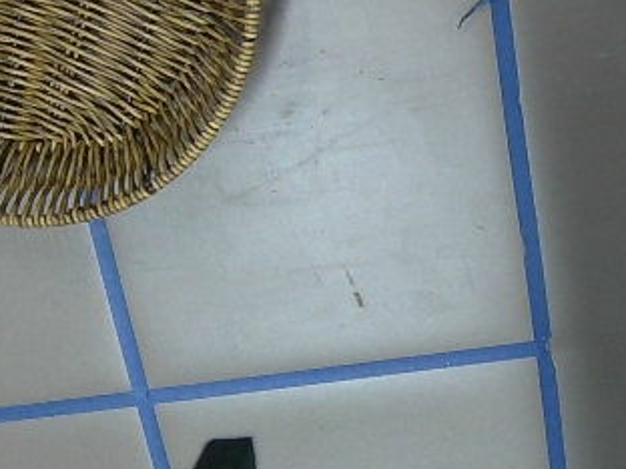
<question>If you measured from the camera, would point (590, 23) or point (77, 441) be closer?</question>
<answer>point (590, 23)</answer>
